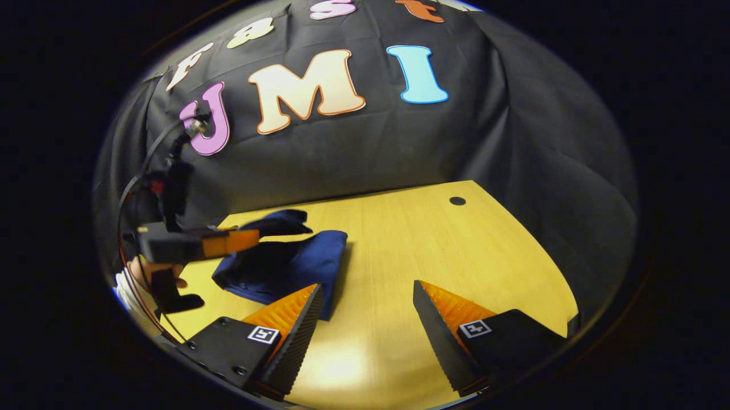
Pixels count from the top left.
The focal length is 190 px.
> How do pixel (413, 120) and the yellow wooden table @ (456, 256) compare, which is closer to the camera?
The yellow wooden table @ (456, 256).
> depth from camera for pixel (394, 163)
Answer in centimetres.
61.5 cm.
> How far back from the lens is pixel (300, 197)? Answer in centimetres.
69.9 cm.
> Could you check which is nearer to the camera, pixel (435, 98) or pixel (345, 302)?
Pixel (345, 302).
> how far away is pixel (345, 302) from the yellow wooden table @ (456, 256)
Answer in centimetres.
26.5 cm.
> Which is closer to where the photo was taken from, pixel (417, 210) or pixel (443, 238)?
Pixel (443, 238).
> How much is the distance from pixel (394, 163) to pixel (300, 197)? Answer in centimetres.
39.5 cm.
